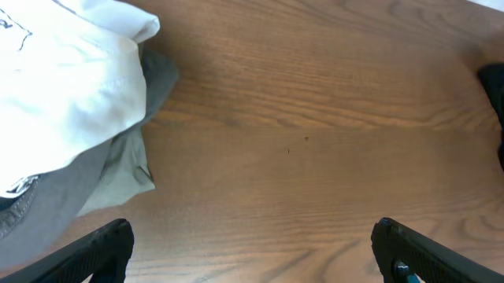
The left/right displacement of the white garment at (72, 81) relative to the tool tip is 5.0 inches to the left.
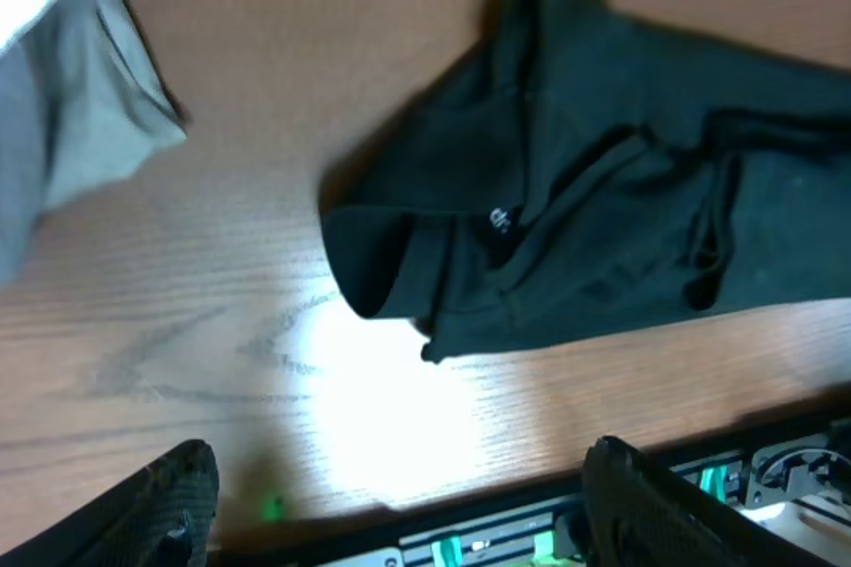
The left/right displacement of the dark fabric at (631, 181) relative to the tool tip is 5.4 inches to the right.
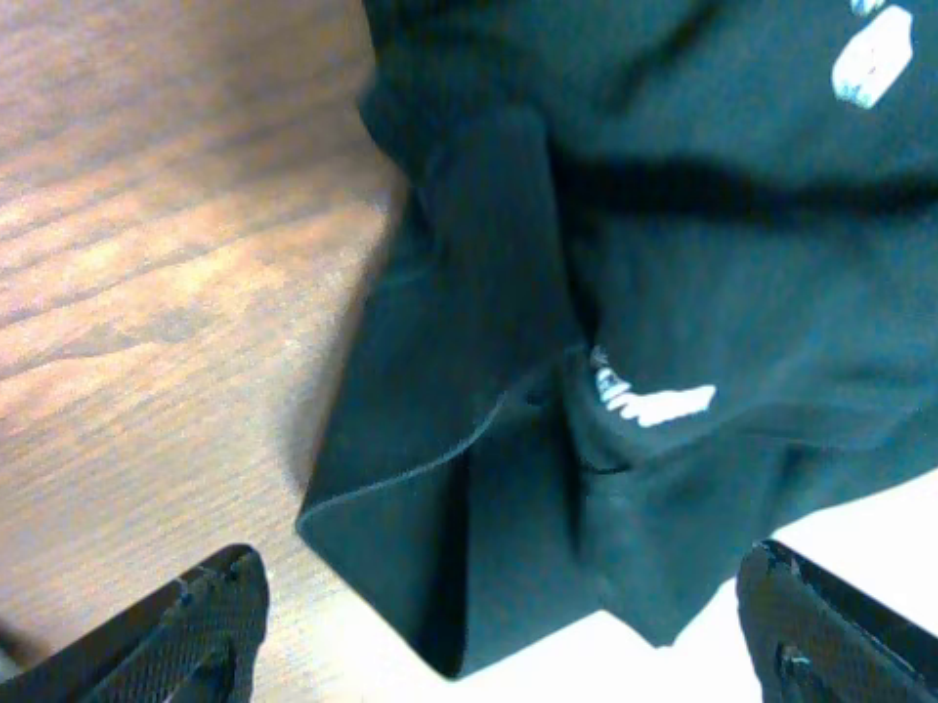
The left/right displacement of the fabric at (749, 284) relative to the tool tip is 2.8 inches to the right.
